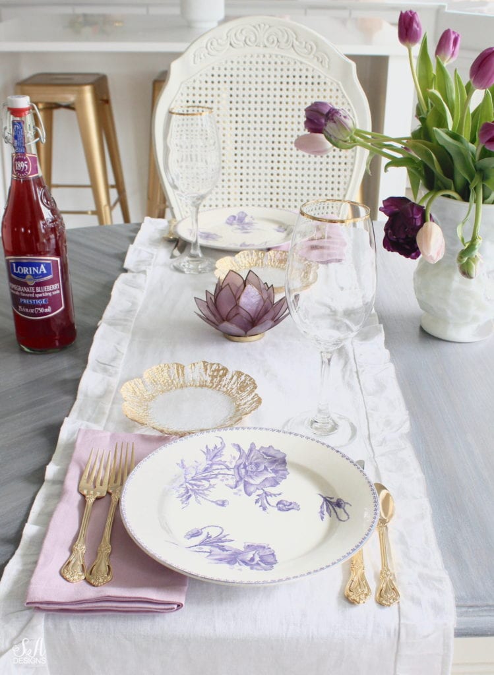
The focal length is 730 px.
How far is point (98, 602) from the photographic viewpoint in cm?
46

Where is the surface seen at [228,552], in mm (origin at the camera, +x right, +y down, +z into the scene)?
(-13, 147, 499)

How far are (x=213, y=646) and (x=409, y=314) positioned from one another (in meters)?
0.57

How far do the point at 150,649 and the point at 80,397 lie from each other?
318mm

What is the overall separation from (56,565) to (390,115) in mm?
2266

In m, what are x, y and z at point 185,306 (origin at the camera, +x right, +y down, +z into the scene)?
(-0.08, -0.04, 0.95)

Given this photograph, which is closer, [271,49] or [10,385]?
[10,385]

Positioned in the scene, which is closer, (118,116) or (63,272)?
(63,272)

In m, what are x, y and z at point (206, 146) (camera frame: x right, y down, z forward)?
(-0.06, -0.26, 1.00)

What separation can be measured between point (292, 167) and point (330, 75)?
20 cm

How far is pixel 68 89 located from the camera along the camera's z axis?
2.51 m

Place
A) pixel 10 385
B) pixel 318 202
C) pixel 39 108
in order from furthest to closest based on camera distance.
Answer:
pixel 39 108 → pixel 10 385 → pixel 318 202

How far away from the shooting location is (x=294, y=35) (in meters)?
1.51

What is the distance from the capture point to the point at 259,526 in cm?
53

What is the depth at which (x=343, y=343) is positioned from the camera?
64 centimetres

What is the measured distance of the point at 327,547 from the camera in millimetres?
497

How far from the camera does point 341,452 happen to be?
59 centimetres

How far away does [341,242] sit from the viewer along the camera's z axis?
575 millimetres

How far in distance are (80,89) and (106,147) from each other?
50cm

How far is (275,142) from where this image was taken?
158cm

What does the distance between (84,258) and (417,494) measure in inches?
26.9

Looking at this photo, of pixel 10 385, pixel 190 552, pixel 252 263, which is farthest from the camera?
pixel 252 263
